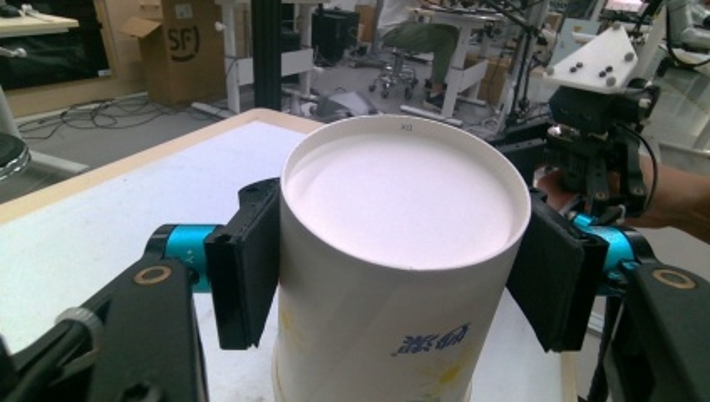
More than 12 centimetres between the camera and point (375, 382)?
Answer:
no
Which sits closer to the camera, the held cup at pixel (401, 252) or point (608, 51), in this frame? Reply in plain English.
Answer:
The held cup at pixel (401, 252), by the look of it.
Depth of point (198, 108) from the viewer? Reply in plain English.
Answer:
The camera is 230.8 centimetres from point (198, 108).
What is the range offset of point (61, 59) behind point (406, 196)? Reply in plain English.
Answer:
It's 201.0 centimetres farther away.
